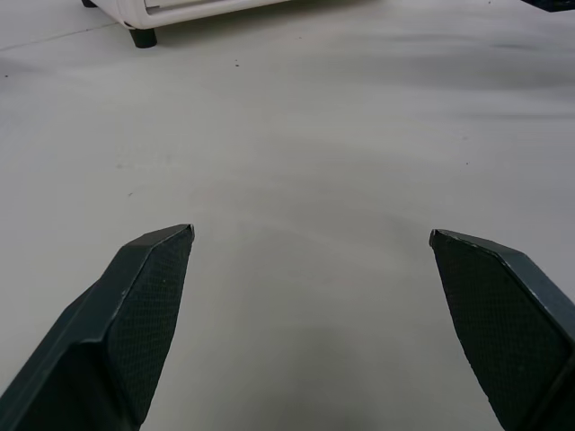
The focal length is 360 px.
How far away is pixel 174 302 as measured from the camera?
0.08m

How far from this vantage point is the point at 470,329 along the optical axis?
0.08 m

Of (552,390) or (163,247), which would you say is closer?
(552,390)

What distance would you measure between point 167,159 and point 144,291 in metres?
0.14

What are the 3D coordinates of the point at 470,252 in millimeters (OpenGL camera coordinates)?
(43, -8, -82)

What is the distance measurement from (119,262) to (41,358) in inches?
0.82

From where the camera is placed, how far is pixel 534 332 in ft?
0.20

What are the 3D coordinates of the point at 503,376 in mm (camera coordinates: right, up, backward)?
(42, -31, -68)

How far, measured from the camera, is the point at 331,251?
0.463ft

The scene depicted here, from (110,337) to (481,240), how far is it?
8.2 cm

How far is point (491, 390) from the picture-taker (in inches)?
2.80

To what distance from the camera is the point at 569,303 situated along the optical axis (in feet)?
0.20

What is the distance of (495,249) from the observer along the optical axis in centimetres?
7.6

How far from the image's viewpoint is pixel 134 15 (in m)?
0.28

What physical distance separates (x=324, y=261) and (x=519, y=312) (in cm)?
7.7

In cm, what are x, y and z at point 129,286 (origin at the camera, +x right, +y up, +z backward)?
(-2.8, -1.3, -6.4)

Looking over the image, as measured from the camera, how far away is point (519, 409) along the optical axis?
64mm
